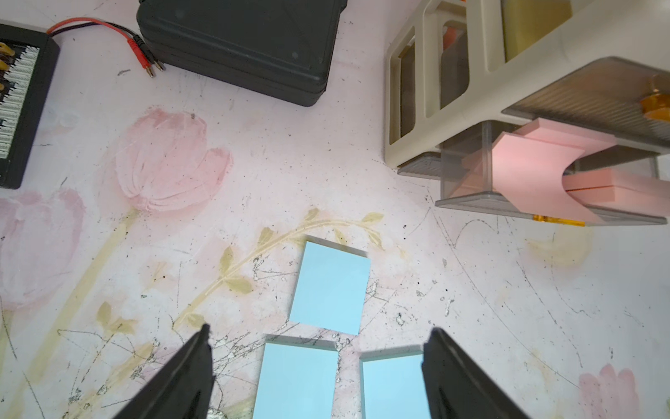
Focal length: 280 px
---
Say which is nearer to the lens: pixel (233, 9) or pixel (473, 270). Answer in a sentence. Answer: It's pixel (233, 9).
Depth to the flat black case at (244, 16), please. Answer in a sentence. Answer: It's 257 mm away.
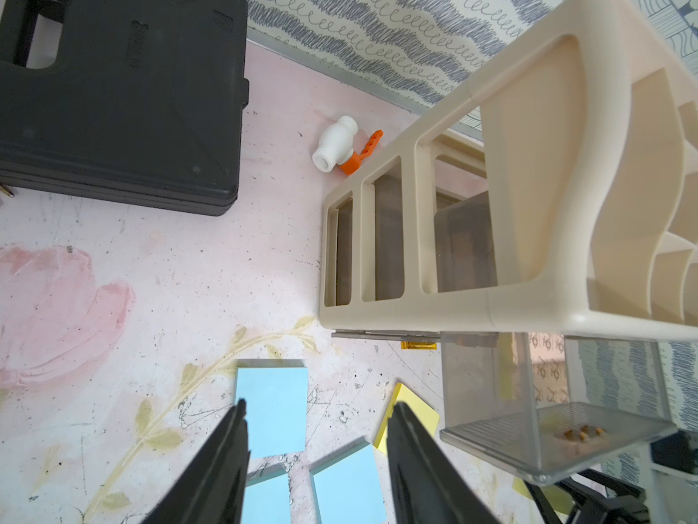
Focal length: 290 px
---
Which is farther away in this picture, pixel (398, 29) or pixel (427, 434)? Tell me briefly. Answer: Probably pixel (398, 29).
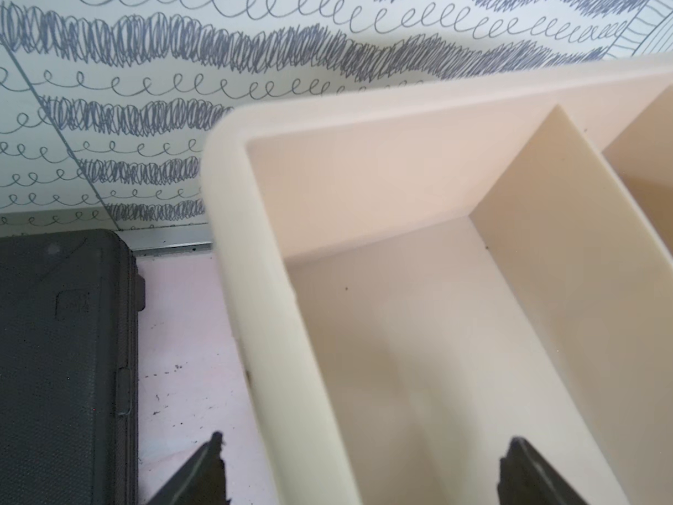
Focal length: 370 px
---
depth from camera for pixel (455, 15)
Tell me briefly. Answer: Approximately 241 mm.
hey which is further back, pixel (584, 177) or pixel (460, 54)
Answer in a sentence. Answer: I think pixel (460, 54).
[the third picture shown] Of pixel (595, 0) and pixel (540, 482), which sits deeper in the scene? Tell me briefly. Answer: pixel (595, 0)
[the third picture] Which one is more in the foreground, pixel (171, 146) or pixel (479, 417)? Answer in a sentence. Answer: The nearer one is pixel (479, 417).
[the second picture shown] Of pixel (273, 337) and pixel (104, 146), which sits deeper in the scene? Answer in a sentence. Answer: I'd go with pixel (273, 337).
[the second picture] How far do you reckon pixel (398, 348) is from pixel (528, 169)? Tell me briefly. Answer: Around 286 mm.
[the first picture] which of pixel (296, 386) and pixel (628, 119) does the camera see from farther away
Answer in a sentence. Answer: I think pixel (296, 386).
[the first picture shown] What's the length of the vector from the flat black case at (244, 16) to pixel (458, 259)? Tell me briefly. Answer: Roughly 356 mm in a straight line.
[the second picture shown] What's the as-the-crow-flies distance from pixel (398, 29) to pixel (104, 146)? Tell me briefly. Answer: About 397 mm.
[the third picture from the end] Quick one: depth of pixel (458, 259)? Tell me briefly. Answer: About 371 mm.
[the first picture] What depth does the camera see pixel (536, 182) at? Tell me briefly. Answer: Roughly 229 mm.
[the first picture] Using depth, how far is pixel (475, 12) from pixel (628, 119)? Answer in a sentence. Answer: My estimate is 127 mm.
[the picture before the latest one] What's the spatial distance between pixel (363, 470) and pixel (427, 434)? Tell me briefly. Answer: Roughly 309 mm.
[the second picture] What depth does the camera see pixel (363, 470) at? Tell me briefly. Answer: Estimated at 337 mm.
